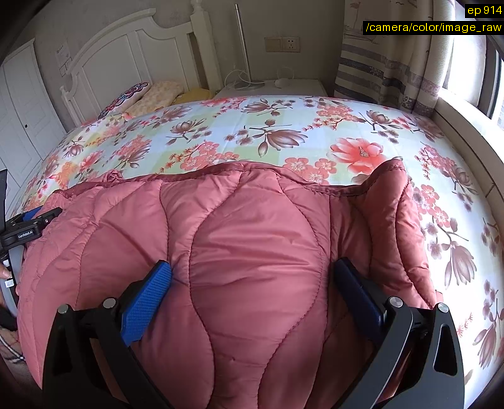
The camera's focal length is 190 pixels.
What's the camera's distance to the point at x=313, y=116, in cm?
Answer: 27.3 cm.
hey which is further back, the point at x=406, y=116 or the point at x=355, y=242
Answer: The point at x=406, y=116.
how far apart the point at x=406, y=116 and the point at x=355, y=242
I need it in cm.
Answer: 35.1 cm.
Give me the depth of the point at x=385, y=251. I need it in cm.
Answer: 9.5 cm.
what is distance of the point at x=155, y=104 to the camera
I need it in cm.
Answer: 77.3 cm.
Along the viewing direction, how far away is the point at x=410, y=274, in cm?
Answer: 7.8 cm.
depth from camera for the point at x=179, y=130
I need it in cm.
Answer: 30.2 cm.
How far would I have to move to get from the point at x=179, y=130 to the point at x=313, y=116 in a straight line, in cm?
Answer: 22.5 cm.
